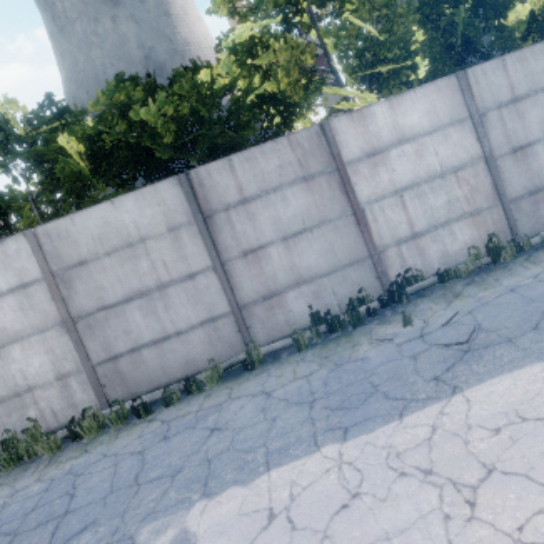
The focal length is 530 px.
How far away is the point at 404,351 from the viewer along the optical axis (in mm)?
8345

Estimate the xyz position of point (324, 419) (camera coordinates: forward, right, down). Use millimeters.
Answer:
(7558, 751, 1905)

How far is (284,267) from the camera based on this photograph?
35.2 ft

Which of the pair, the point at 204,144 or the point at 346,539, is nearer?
the point at 346,539

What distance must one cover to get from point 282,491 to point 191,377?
156 inches

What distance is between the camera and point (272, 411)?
8427 millimetres

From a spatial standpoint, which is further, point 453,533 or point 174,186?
point 174,186

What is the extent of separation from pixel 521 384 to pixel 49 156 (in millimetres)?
12724

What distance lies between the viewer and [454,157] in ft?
33.4

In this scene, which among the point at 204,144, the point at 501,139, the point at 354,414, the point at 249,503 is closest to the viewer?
the point at 249,503

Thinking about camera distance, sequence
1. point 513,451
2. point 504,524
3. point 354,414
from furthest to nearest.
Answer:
1. point 354,414
2. point 513,451
3. point 504,524

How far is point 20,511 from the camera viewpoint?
29.5ft

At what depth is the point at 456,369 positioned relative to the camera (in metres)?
7.22

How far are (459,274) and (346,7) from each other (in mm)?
6961

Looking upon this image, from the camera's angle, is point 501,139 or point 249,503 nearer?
point 249,503

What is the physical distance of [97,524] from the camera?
768cm

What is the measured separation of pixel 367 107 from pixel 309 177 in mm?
1808

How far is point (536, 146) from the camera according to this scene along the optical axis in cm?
1001

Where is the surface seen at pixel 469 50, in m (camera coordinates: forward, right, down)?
(13.68, 5.57, -6.22)

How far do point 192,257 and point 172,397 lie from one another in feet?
8.13

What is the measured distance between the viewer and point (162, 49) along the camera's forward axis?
72032mm

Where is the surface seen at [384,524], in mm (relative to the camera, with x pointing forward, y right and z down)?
(5362, 1089, 2297)

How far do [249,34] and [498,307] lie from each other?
26.5ft
